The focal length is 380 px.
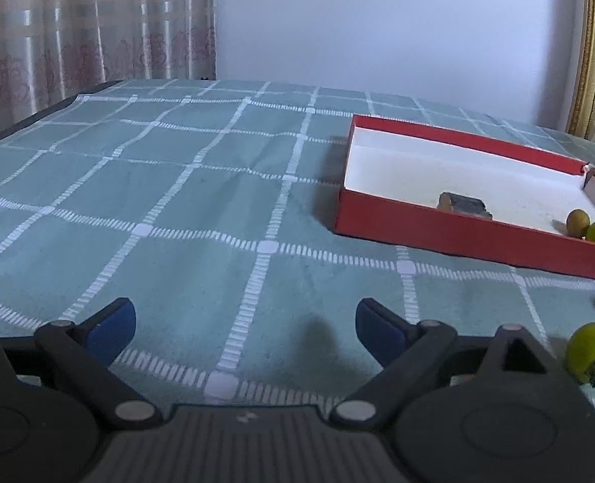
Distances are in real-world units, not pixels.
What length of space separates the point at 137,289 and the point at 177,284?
0.022m

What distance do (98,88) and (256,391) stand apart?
636 mm

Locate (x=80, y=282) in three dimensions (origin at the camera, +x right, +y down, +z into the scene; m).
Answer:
(-0.123, 0.026, 0.189)

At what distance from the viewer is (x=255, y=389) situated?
153 millimetres

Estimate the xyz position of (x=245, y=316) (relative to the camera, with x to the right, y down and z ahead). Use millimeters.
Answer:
(-26, 38, 188)

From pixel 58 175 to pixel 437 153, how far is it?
1.248 ft

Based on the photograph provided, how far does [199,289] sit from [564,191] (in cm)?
40.0

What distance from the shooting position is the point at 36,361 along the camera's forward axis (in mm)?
78

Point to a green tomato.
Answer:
(591, 349)

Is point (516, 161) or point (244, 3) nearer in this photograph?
point (516, 161)

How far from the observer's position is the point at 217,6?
3.600 ft

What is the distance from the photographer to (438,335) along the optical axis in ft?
0.313

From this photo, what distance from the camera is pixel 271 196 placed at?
0.290m

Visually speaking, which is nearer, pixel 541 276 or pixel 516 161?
pixel 541 276

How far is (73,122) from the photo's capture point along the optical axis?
41.1cm

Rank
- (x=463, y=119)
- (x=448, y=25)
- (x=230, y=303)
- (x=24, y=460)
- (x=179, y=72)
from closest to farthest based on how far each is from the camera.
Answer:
(x=24, y=460) < (x=230, y=303) < (x=463, y=119) < (x=448, y=25) < (x=179, y=72)

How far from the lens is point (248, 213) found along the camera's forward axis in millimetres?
266

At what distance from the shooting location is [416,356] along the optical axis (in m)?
0.085
